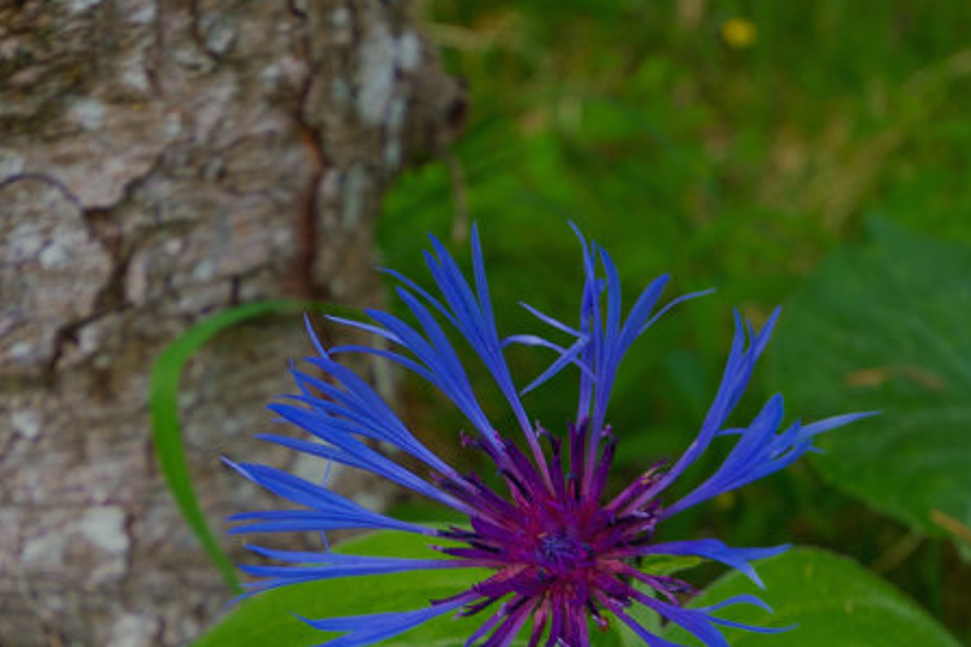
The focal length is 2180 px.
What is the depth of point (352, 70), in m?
0.303
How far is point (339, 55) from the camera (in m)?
0.299
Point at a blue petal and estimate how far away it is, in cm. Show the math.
Pixel: (333, 565)
Endpoints: (242, 567), (463, 565)
Span in the image = sqrt((463 - 242)**2 + (567 - 565)**2) = 221 px
Actual span ~ 2.3 cm
Distance = focal length * actual span / span in the image = 2180 * 2.3 / 221 = 22.7 cm
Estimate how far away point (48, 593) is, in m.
0.304
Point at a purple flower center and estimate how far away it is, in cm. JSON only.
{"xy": [552, 546], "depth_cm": 22.4}
